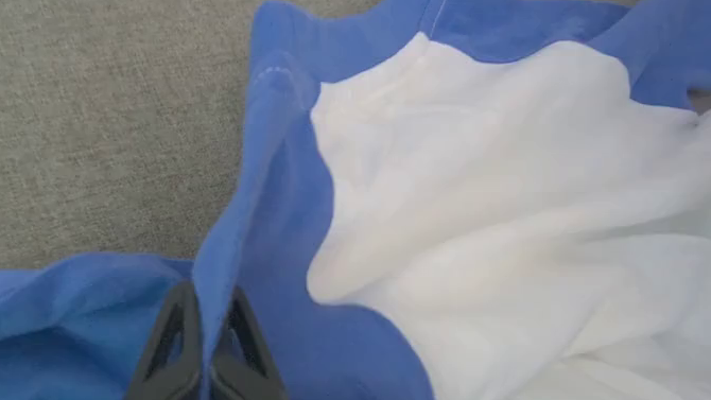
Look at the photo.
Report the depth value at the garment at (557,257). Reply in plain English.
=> The camera is 21.8 cm from the garment at (557,257).
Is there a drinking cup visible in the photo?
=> No, there is not.
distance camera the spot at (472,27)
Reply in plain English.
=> The spot at (472,27) sits about 26.8 cm away.
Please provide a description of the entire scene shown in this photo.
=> A piece of soft blue and white fabric, which appears to be a garment, lies loosely crumpled on a grey-brown woven surface. The white area has a wavy border where it meets the blue. At the bottom edge, the dark fingers of a gripper are positioned on either side of a fold of the blue fabric.
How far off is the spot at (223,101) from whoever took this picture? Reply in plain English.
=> 18.9 cm from the camera.
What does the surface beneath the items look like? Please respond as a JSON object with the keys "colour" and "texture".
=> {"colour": "grey-brown", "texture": "woven"}
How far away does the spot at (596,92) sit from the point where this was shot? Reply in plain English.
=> The spot at (596,92) sits about 26.9 cm away.
